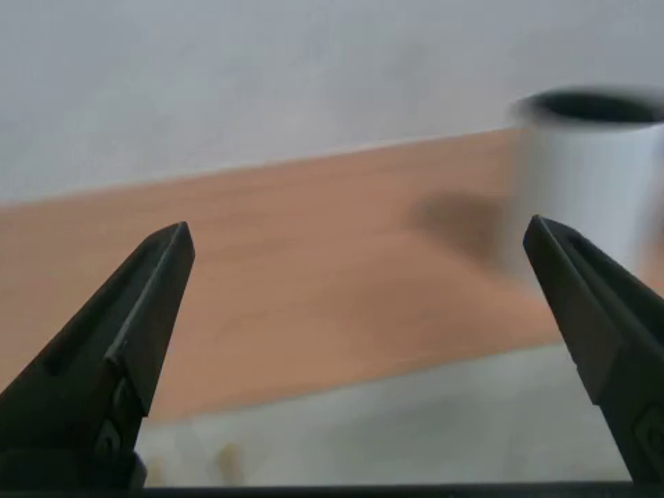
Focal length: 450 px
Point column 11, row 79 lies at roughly 758 millimeters from the camera.
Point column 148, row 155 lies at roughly 872 millimeters from the camera.
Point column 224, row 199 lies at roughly 782 millimeters from the camera.
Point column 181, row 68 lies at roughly 805 millimeters from the camera.
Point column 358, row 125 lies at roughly 931 millimeters from the camera.
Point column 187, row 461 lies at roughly 463 millimeters from the camera.
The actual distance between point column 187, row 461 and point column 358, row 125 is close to 698 millimeters.
